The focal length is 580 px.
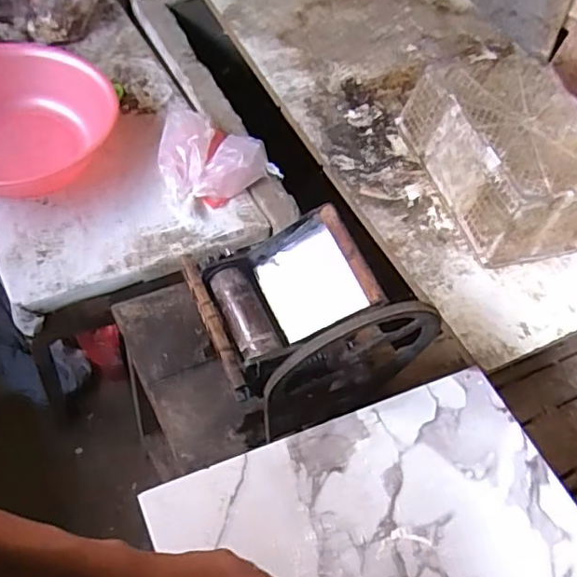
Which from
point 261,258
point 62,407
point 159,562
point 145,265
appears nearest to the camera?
point 159,562

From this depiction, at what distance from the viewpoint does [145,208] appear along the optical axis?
3.960 feet

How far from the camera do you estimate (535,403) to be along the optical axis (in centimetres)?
127.6

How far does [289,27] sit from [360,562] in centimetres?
144.2

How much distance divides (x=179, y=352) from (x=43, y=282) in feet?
1.00

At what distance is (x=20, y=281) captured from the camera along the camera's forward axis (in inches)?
41.74

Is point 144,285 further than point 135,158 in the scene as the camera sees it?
No

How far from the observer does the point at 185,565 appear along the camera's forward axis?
461 millimetres

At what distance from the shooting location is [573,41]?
5.467 ft

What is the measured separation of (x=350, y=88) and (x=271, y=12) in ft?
1.14

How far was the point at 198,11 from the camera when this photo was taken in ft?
5.53

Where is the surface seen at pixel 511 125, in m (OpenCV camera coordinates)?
(0.473, -0.345, 1.297)

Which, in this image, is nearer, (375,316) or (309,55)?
(375,316)

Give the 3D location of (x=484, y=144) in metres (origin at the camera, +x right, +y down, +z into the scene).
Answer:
(0.396, -0.291, 1.230)

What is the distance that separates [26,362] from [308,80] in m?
1.04

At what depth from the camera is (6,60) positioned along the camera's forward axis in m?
1.26

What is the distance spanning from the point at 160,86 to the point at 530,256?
0.97 meters

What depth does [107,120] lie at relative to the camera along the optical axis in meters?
1.33

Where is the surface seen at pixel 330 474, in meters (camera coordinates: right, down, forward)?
(0.051, 0.229, 0.700)

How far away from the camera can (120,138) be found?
1.31 meters

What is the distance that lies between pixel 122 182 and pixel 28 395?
66.7 cm

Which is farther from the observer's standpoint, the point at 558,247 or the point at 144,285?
the point at 558,247

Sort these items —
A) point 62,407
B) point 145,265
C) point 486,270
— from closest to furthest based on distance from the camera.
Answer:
point 145,265 < point 486,270 < point 62,407
